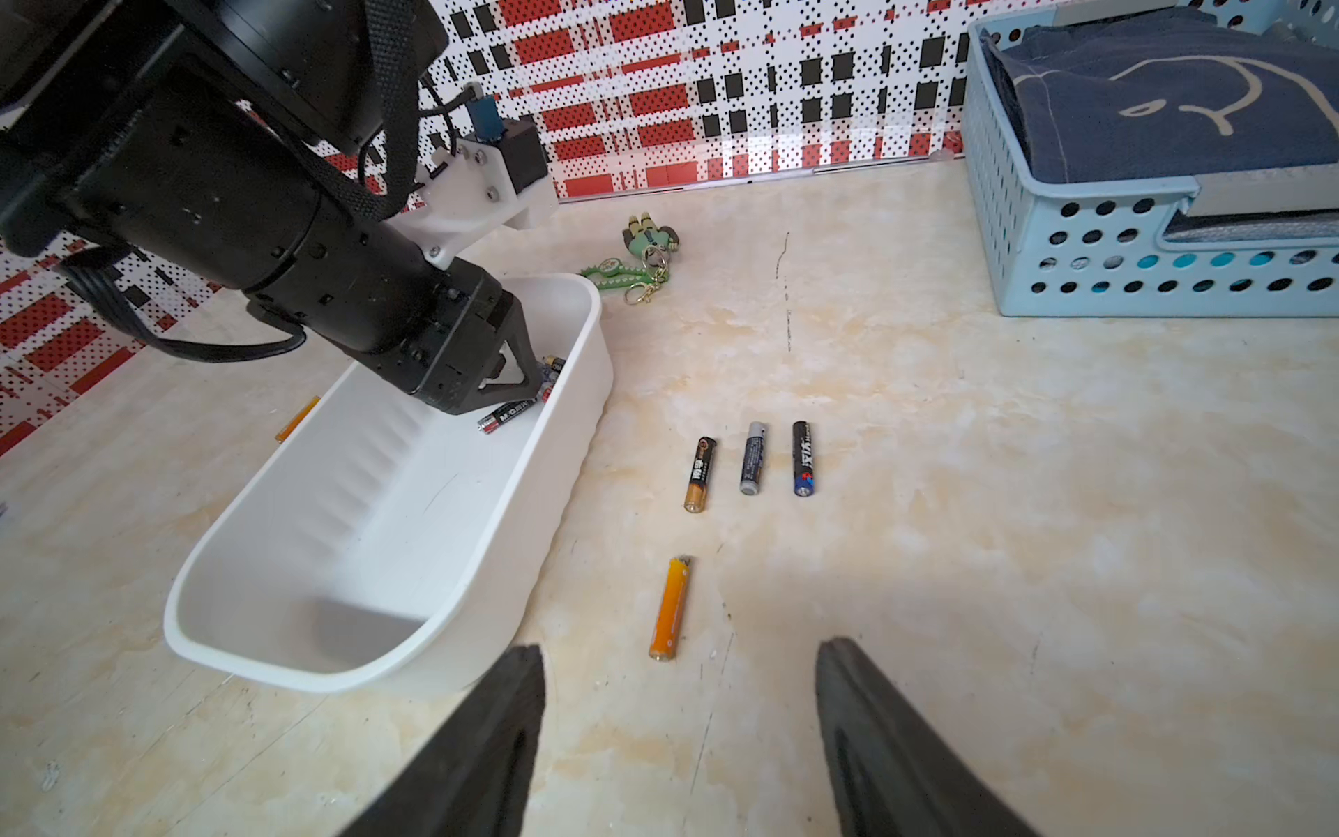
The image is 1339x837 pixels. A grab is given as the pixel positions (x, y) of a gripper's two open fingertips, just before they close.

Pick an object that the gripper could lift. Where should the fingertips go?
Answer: [[799, 402], [805, 532]]

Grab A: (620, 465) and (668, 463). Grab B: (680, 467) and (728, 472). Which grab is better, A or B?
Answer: B

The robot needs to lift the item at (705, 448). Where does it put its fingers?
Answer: [[691, 532], [702, 429]]

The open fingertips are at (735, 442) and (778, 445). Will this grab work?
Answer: Yes

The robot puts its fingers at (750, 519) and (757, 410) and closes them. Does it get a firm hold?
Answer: Yes

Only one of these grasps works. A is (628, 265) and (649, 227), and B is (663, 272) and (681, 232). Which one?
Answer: A

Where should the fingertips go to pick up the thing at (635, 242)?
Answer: [[616, 258], [684, 254]]

